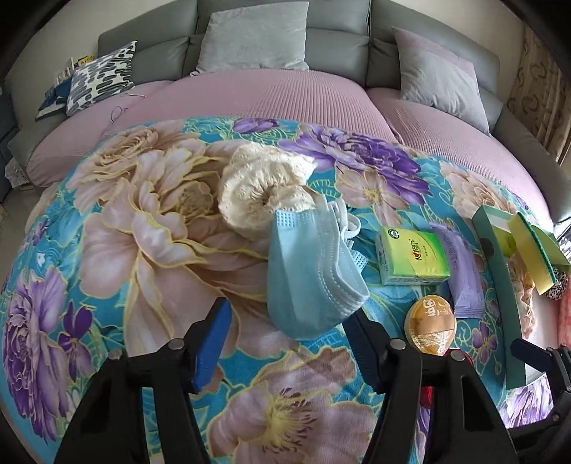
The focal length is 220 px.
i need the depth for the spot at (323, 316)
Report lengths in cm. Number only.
10.5
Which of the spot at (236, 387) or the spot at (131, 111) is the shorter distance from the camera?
spot at (236, 387)
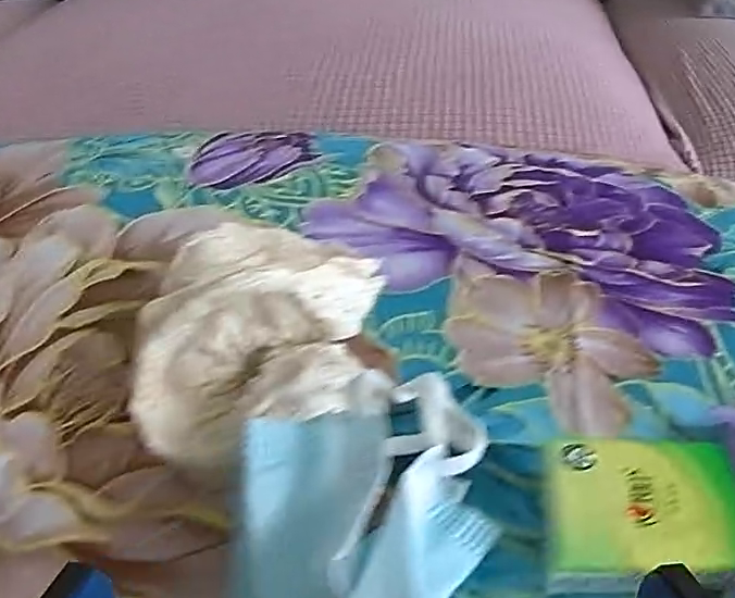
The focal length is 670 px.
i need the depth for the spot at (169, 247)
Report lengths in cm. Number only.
31.3
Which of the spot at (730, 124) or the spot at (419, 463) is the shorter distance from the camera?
spot at (419, 463)
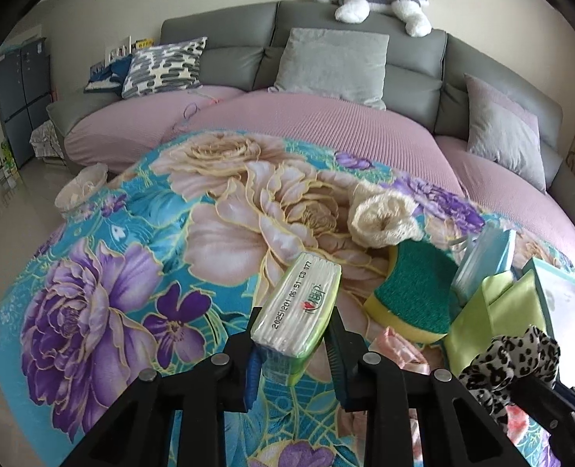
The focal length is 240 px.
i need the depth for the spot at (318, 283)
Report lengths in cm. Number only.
9.7
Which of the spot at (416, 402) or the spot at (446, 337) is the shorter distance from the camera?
spot at (416, 402)
